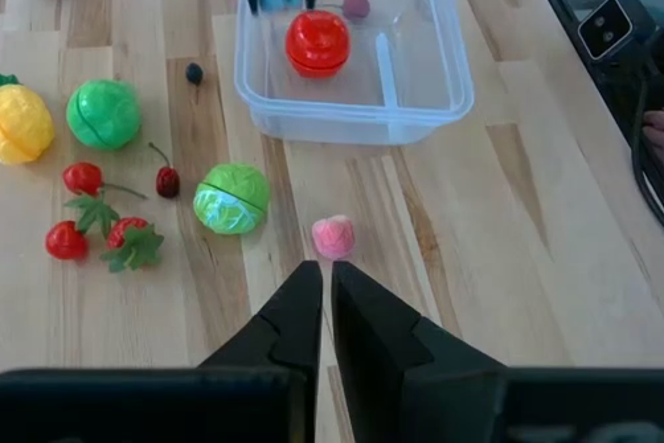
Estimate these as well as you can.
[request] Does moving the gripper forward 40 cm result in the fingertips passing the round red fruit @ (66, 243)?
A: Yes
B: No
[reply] A
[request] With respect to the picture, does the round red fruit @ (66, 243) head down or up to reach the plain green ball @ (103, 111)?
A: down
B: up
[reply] B
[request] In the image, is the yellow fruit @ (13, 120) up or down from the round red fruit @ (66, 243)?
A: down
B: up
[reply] B
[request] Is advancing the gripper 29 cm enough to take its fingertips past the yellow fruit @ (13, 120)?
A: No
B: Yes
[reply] B
